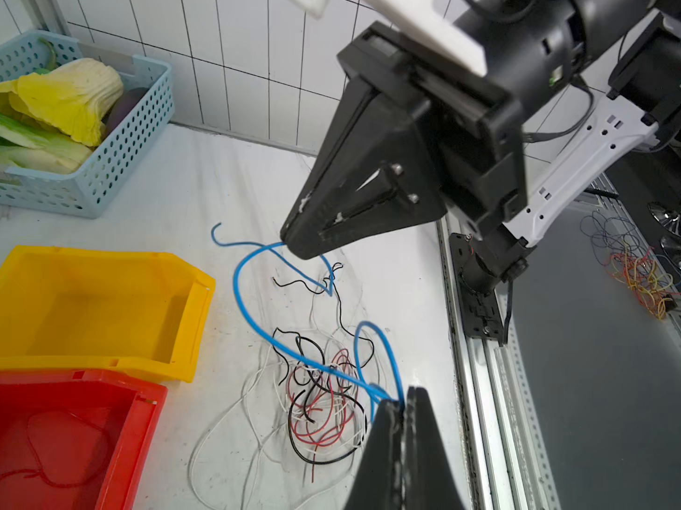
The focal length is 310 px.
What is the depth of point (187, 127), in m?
0.584
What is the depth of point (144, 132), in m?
0.500
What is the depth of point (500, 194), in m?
0.134
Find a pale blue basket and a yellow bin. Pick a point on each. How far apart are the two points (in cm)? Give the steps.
Pale blue basket: pixel (82, 192), depth ≈ 39.5 cm
Yellow bin: pixel (69, 309), depth ≈ 35.9 cm
Offset in the image plane ≈ 13.0 cm
Depth offset = 39.5 - 35.9 = 3.6 cm
Straight-line distance = sqrt(offset in the image plane^2 + depth offset^2) = sqrt(13.0^2 + 3.6^2) = 13.5 cm
